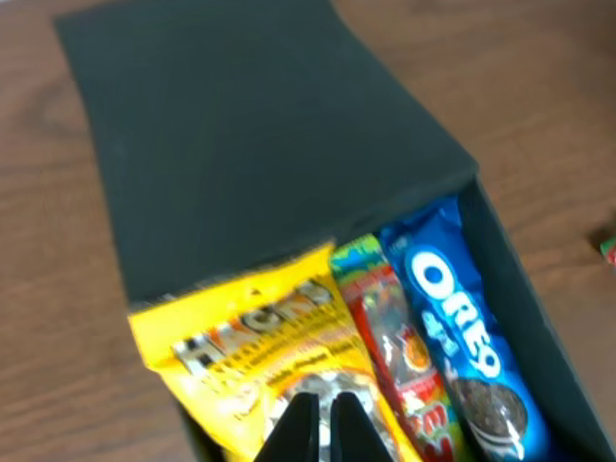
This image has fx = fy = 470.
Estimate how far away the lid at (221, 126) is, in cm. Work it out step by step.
Real size ≈ 19.8 cm
Endpoints: (99, 161), (393, 78)
Size in the image = √((393 − 99)² + (161 − 78)²) = 305 px
Distance from the camera = focal length × real size / size in the image = 470 × 19.8 / 305 = 30.5 cm
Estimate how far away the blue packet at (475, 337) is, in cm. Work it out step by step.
Real size ≈ 4.4 cm
Endpoints: (432, 355), (499, 328)
Size in the image = √((499 − 432)² + (355 − 328)²) = 72 px
Distance from the camera = focal length × real size / size in the image = 470 × 4.4 / 72 = 28.7 cm
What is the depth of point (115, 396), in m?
0.30
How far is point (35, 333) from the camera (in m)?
0.30
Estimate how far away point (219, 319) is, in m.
0.24
